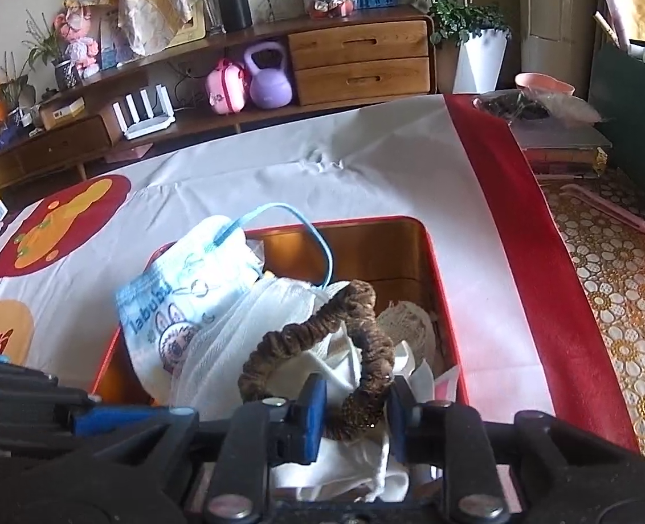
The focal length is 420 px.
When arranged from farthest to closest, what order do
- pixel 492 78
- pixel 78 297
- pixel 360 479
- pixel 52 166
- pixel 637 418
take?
pixel 52 166 > pixel 492 78 > pixel 78 297 > pixel 637 418 > pixel 360 479

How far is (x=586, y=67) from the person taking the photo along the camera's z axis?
4.047 ft

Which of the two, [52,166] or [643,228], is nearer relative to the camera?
[643,228]

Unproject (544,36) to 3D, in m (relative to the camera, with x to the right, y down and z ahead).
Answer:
(0.798, -0.856, 1.257)

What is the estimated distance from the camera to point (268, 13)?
1624 mm

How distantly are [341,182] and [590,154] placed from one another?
25.7 centimetres

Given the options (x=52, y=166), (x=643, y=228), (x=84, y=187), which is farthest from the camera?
(x=52, y=166)

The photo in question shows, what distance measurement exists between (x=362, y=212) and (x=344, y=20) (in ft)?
4.28

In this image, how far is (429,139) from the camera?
377 mm

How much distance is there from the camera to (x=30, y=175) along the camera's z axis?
1743 mm

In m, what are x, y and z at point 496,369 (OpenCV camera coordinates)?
(0.102, 0.063, 0.230)

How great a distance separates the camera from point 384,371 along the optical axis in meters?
0.13

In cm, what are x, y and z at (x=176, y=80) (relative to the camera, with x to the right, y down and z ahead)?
(-67.7, -83.1, 173.7)

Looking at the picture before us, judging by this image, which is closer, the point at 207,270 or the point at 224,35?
the point at 207,270

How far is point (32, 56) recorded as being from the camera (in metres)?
1.60

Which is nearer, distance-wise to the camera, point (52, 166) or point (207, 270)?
point (207, 270)

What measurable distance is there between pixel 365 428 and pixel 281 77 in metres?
1.57

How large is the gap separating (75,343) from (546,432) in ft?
1.15

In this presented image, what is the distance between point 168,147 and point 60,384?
175.4cm

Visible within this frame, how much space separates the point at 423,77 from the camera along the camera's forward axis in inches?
57.06

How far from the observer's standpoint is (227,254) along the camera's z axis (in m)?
0.21

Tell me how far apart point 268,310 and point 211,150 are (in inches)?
16.09

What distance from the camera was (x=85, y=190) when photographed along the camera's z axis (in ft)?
1.81
